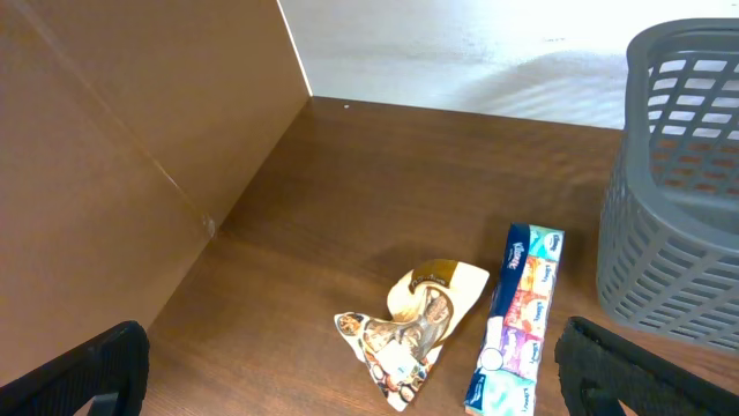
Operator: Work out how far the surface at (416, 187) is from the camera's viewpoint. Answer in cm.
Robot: It's roughly 69.6 cm from the lens.
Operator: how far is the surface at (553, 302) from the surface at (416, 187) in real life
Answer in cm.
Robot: roughly 29.7 cm
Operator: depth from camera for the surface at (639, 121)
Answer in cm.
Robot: That's 34.2 cm.
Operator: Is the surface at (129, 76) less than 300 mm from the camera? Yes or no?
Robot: No
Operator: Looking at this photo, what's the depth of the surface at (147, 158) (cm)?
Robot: Looks like 56.2 cm.
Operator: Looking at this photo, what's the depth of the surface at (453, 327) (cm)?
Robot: 51.9 cm from the camera.
